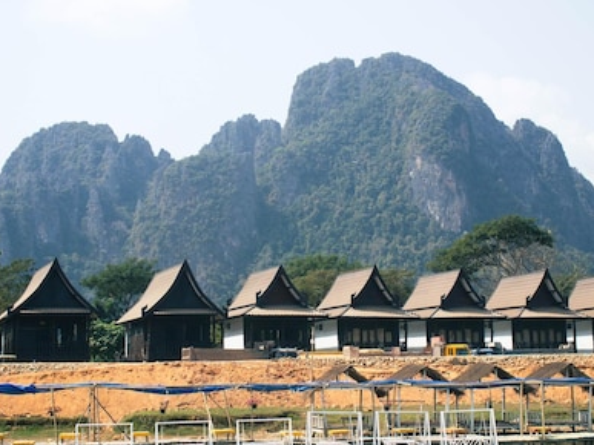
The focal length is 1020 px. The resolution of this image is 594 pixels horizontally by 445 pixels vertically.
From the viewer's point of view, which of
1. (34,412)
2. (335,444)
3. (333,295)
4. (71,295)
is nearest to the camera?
(335,444)

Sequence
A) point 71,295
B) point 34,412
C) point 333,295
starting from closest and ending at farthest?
point 34,412, point 71,295, point 333,295

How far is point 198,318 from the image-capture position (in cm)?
5736

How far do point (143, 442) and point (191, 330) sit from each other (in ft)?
60.9

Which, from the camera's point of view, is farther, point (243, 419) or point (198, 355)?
point (198, 355)

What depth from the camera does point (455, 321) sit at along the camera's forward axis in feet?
208

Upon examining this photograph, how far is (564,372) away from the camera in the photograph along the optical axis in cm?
4197

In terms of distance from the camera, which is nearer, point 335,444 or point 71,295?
point 335,444

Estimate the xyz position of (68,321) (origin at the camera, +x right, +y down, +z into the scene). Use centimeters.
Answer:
(-1237, 536, 5503)

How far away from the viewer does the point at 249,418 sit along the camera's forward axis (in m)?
44.5

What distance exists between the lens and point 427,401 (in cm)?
4978

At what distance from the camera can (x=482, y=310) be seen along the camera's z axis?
206ft

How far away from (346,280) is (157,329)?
542 inches

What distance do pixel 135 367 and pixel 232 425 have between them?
9.02 meters

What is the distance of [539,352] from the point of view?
61604 millimetres

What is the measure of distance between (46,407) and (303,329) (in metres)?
18.3

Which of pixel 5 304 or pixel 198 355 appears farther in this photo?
pixel 5 304

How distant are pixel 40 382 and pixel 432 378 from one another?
62.1 ft

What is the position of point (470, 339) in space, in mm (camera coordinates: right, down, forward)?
(10778, 7304, 63263)

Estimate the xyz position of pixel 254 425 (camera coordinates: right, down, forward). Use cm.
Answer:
(-185, 876, 4373)

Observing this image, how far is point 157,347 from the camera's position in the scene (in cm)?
5694

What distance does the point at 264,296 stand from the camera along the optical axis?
2337 inches

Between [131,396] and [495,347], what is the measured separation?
23708 mm
